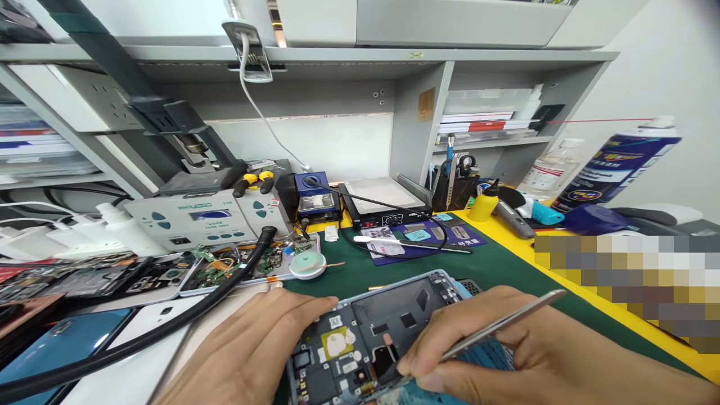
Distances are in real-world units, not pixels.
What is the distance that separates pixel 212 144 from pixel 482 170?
68.7 cm

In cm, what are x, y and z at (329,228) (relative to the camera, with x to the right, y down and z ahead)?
(-5.4, 6.9, 35.6)

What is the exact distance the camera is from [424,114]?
13.26 inches

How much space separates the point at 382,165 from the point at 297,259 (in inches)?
16.83

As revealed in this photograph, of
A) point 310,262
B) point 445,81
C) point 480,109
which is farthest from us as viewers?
point 480,109

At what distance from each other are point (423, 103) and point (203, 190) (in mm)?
412

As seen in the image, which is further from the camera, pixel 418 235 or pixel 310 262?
pixel 418 235

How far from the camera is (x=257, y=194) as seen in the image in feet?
0.874

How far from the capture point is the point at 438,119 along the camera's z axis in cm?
31.8

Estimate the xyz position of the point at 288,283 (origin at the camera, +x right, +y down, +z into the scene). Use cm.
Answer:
(-9.6, 14.9, 25.0)

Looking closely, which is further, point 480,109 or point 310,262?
point 480,109

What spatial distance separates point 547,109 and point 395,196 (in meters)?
0.426

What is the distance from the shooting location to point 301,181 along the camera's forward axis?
391mm

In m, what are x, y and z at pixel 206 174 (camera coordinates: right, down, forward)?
(-0.239, -0.060, 0.285)

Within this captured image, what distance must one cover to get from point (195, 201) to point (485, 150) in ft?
2.326

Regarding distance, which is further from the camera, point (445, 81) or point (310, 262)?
point (445, 81)

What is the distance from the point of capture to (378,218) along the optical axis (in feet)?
1.106

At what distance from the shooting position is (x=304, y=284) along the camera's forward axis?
245 mm

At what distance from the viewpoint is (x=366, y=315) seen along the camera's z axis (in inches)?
6.15

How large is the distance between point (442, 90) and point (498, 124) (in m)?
0.149

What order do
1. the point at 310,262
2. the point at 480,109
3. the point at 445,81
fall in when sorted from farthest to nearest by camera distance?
the point at 480,109 > the point at 445,81 > the point at 310,262

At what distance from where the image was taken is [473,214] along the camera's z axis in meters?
0.370

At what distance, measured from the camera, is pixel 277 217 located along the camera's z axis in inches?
11.38
